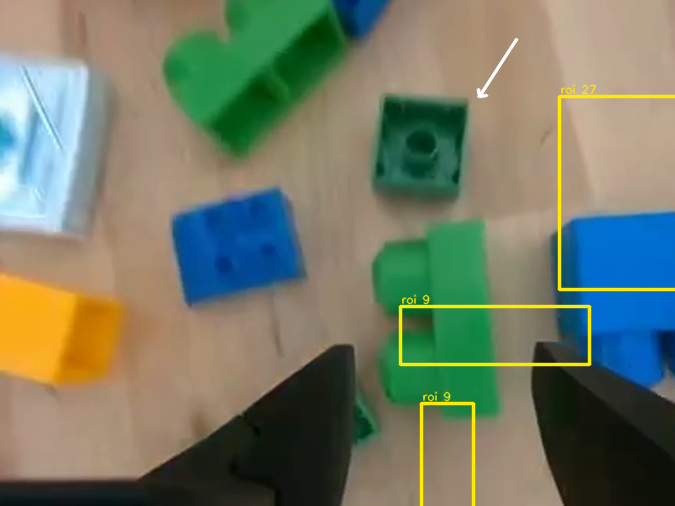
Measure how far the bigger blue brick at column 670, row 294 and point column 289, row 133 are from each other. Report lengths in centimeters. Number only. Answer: 14.8
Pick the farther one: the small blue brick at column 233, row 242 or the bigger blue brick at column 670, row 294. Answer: small blue brick
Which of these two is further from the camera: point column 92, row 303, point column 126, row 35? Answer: point column 126, row 35
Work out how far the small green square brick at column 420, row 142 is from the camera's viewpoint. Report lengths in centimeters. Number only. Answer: 19.4
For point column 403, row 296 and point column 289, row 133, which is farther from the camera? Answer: point column 289, row 133
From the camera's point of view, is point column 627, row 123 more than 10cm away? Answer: Yes.
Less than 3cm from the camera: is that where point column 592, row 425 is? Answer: No.
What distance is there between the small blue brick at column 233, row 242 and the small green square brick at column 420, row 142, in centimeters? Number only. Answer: 7.4
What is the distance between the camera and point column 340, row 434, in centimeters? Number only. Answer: 8.7
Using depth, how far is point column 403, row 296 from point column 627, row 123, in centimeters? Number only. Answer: 11.1
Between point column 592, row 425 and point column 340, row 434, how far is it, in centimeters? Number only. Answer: 3.8
